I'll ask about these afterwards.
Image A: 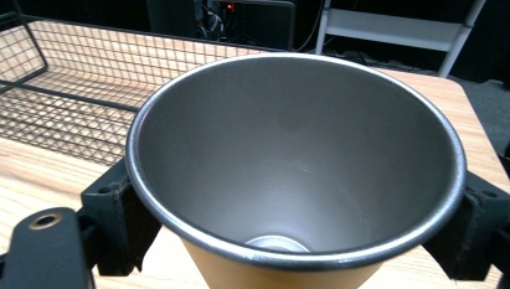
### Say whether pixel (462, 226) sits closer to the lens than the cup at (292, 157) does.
Yes.

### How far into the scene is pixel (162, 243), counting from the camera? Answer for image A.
Somewhere near 195 mm.

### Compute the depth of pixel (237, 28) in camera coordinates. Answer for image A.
Pixel (237, 28) sits about 1955 mm away.

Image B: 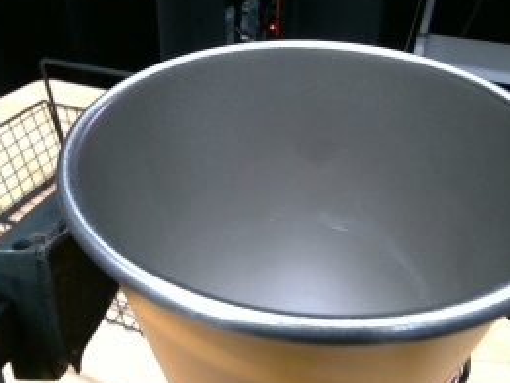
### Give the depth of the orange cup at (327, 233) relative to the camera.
It's about 129 mm away.

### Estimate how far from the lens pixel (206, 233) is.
Roughly 119 mm.

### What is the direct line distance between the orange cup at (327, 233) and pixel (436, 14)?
That's roughly 1922 mm.

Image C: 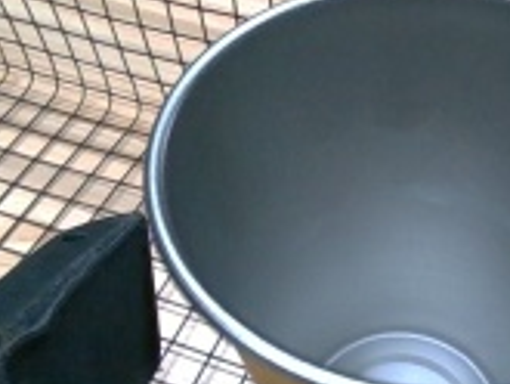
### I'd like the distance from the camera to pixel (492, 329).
159 mm from the camera.

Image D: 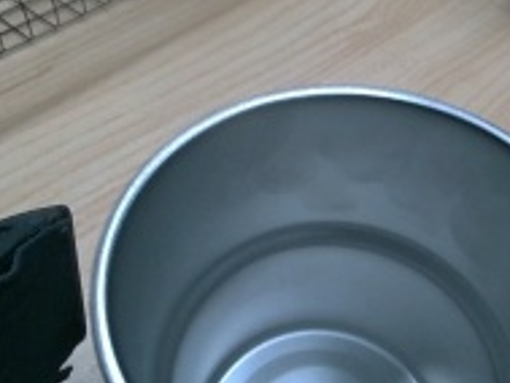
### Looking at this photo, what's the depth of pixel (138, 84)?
The depth is 240 mm.

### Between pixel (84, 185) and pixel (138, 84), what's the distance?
That's roughly 54 mm.

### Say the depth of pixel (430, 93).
That's 240 mm.

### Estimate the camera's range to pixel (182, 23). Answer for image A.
1549 mm, roughly.

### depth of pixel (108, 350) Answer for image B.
Around 279 mm.

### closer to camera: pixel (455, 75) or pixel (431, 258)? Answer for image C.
Pixel (455, 75), by the look of it.

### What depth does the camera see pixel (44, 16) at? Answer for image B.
Close to 1327 mm.

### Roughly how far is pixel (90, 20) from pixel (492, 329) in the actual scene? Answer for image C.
My estimate is 247 mm.

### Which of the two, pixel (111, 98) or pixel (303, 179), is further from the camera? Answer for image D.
Probably pixel (111, 98).

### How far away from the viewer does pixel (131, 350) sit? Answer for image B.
The camera is 278 mm from pixel (131, 350).

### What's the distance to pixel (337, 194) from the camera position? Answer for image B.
126 mm.

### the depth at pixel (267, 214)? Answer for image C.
It's 140 mm away.

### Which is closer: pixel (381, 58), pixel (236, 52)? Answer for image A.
Pixel (236, 52) is nearer.

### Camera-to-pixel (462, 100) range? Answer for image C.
I'd say 137 mm.

